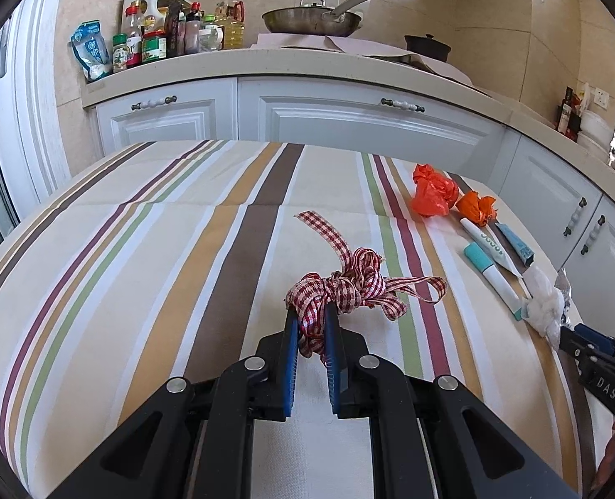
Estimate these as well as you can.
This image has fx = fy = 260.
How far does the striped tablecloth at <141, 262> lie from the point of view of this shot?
roughly 177 millimetres
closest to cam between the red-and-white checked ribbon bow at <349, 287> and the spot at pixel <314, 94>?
the red-and-white checked ribbon bow at <349, 287>
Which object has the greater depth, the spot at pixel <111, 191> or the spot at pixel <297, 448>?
the spot at pixel <111, 191>
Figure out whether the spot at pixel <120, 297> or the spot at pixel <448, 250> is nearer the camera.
the spot at pixel <120, 297>
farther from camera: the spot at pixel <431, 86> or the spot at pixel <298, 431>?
the spot at pixel <431, 86>
